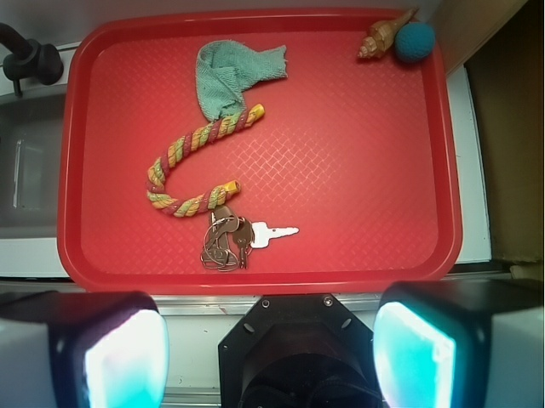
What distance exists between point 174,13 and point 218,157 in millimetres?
169

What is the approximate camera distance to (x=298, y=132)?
11.54 inches

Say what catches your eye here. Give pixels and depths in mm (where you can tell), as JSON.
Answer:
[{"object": "seashell", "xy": [382, 36], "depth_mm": 271}, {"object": "blue ball", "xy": [414, 41], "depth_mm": 265}, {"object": "twisted rope toy", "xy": [176, 152]}, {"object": "blue cloth", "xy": [230, 72], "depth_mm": 283}, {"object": "red tray", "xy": [367, 170], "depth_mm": 287}]

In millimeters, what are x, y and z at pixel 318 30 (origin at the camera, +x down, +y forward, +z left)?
(-198, 302, -66)

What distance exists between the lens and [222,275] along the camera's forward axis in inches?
10.99

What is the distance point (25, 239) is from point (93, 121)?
0.154m

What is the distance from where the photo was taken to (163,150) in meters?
0.297

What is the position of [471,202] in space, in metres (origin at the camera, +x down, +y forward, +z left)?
(-0.006, 0.285, -0.225)

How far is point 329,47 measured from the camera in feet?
0.988

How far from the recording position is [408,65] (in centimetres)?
29.6

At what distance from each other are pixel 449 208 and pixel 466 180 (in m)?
0.046

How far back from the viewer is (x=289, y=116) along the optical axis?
0.295 m

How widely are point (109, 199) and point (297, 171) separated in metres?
0.202

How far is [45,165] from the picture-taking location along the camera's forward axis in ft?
1.019

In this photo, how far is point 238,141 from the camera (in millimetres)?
293
